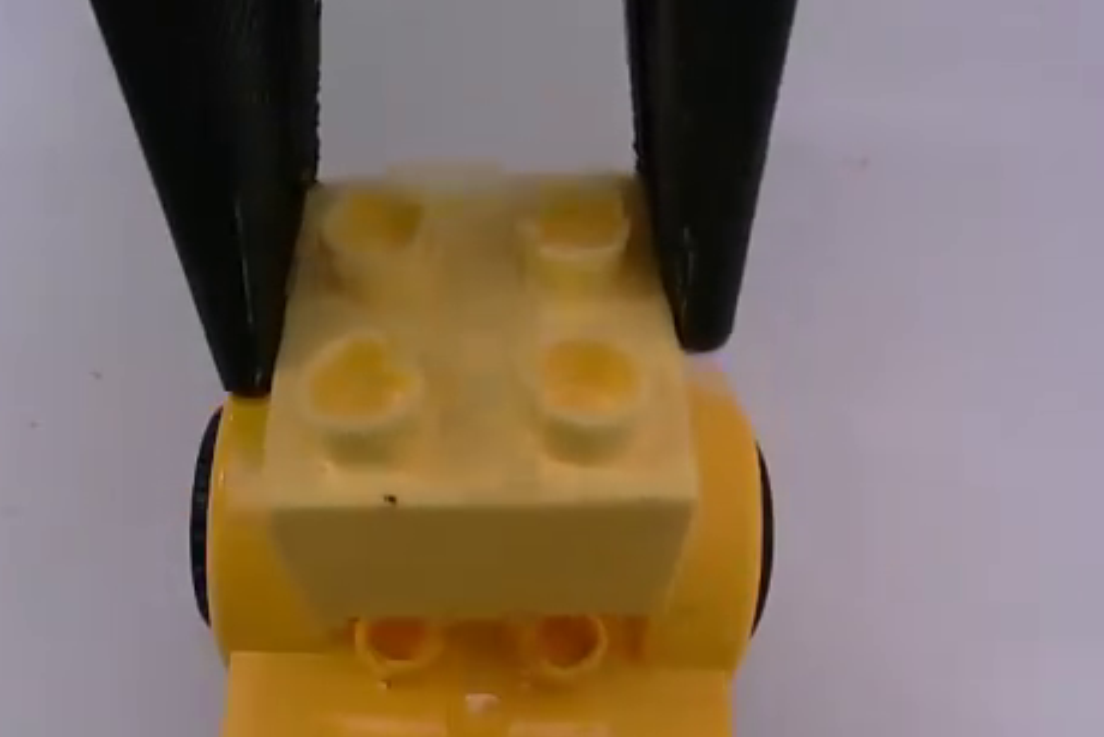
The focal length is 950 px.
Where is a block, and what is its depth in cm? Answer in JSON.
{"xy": [481, 440], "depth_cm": 7.2}
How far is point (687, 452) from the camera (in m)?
0.072
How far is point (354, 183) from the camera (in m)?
0.083
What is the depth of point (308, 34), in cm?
9.1
